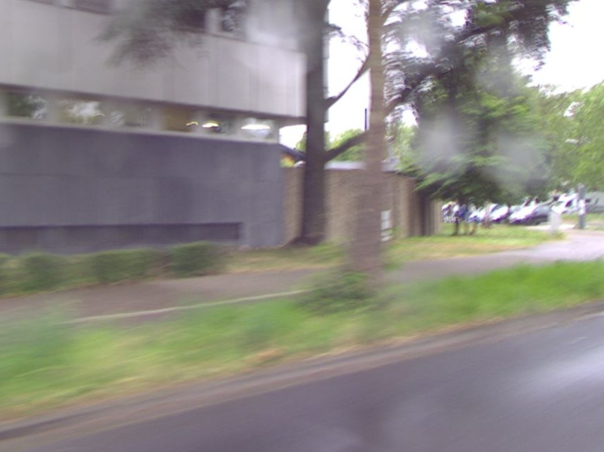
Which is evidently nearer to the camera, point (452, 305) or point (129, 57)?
point (452, 305)

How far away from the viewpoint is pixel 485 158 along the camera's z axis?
29.1 m

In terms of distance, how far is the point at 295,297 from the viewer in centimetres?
856

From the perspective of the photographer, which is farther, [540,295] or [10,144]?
[10,144]

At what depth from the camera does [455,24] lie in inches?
660

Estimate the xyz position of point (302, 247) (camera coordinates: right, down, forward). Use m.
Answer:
(-0.05, 0.50, 18.50)

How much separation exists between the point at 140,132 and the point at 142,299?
8697 mm

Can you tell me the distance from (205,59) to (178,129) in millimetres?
1929

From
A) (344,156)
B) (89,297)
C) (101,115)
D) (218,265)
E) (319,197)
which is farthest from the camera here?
(344,156)

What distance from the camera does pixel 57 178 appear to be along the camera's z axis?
1655 cm

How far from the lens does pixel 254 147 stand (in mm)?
21244

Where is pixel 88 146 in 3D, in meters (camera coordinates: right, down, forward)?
(-5.10, -1.81, 17.13)

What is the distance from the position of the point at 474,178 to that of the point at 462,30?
11.9 metres

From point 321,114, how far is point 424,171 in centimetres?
1318

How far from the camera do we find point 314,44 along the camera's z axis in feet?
51.3

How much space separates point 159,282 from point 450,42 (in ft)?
28.8

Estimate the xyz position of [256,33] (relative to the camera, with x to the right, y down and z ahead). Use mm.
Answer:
(-1277, -5210, 20511)

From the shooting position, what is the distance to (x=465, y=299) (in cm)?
933

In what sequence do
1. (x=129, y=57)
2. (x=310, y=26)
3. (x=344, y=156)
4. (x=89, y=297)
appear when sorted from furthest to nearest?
(x=344, y=156) > (x=310, y=26) > (x=129, y=57) > (x=89, y=297)

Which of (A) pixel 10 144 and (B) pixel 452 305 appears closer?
(B) pixel 452 305

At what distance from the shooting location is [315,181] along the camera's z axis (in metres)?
18.9

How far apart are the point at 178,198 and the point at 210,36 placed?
4208 millimetres

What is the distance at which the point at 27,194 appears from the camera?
16.0 metres
